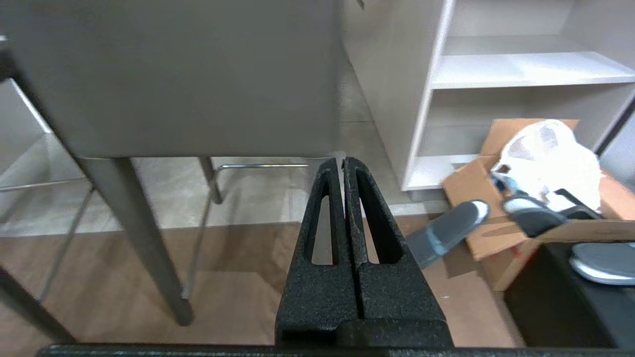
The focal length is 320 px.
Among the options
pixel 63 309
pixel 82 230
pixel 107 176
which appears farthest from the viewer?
pixel 82 230

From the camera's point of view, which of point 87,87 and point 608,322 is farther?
point 608,322

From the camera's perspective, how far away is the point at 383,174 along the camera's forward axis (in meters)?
1.169

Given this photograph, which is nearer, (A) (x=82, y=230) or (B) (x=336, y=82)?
(B) (x=336, y=82)

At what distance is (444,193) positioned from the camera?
108.8 cm

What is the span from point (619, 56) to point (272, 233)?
1.056m

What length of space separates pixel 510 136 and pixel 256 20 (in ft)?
2.581

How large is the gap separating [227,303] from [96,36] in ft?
2.202

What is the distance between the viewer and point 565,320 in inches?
23.80

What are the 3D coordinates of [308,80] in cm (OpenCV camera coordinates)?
(-1.4, -11.0, 35.0)

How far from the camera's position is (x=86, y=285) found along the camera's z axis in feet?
2.766

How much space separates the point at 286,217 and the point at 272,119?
663 mm

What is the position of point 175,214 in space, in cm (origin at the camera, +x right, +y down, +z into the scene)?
(-46.9, 11.0, 102.7)

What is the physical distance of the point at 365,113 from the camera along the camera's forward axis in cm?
149.5

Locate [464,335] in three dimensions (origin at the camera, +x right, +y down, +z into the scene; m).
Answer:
(0.338, 0.366, 0.749)

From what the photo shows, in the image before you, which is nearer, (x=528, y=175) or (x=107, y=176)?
(x=107, y=176)

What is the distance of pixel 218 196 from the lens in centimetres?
104.1

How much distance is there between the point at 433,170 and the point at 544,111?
458mm

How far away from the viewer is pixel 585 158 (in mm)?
752

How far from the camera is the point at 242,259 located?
0.904m

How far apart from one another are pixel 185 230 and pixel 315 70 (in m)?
0.802

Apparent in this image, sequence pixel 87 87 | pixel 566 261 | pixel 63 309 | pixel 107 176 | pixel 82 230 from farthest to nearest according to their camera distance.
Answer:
pixel 82 230, pixel 63 309, pixel 566 261, pixel 107 176, pixel 87 87

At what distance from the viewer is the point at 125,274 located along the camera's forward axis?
86.6 cm
